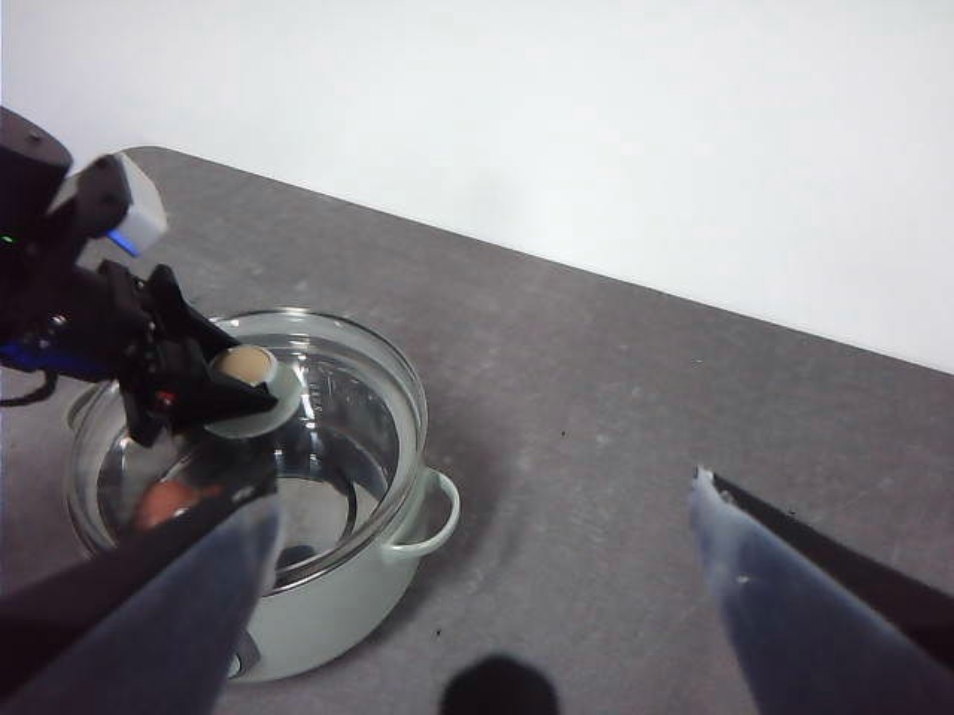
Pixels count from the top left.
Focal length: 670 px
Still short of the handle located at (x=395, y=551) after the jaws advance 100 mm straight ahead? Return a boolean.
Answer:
true
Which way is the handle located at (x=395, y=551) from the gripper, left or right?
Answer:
left
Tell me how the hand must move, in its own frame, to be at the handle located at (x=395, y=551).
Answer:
left by 60 mm; down by 207 mm; forward by 249 mm
